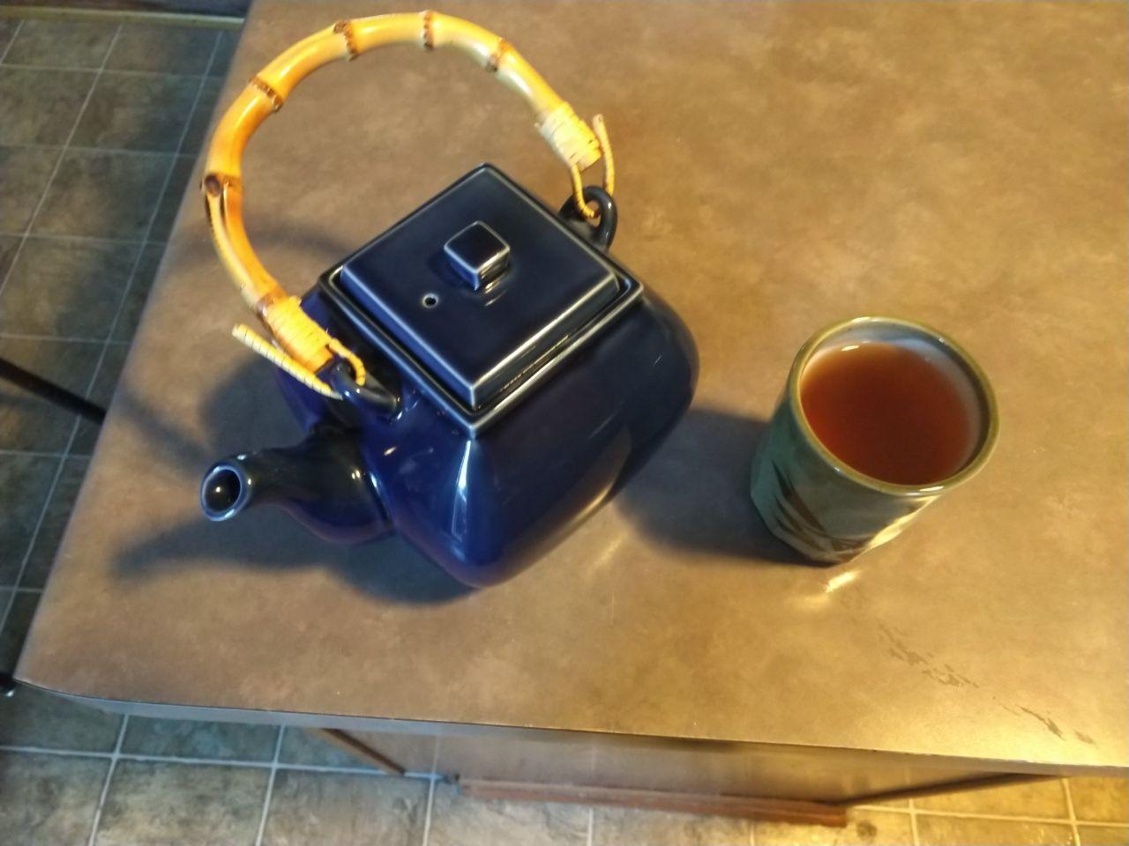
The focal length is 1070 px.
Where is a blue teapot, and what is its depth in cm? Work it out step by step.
Pixel: (467, 382)
Opposite edges: (200, 503), (652, 296)
Span in the image = sqrt((652 - 200)^2 + (503 - 296)^2) = 497 px
Real span: about 16.9 cm
Distance from the camera = focal length * real span / span in the image = 1070 * 16.9 / 497 = 36.4 cm
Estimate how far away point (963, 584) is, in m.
0.426
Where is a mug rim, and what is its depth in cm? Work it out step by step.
Pixel: (873, 479)
Opposite edges: (791, 365), (992, 448)
Span in the image = sqrt((992 - 791)^2 + (448 - 365)^2) = 217 px
Real span: about 7.5 cm
Distance from the camera = focal length * real span / span in the image = 1070 * 7.5 / 217 = 37.0 cm
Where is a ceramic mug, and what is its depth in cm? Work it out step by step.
Pixel: (839, 488)
Opposite edges: (778, 536), (956, 345)
Span in the image = sqrt((956 - 778)^2 + (536 - 345)^2) = 261 px
Real span: about 9.3 cm
Distance from the camera = focal length * real span / span in the image = 1070 * 9.3 / 261 = 38.1 cm
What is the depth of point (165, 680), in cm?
40.5
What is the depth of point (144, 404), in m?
0.461
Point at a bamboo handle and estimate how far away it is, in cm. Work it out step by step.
Pixel: (273, 96)
Opposite edges: (222, 258), (511, 48)
Span in the image = sqrt((511 - 222)^2 + (258 - 48)^2) = 357 px
Real span: about 12.2 cm
Distance from the camera = focal length * real span / span in the image = 1070 * 12.2 / 357 = 36.6 cm
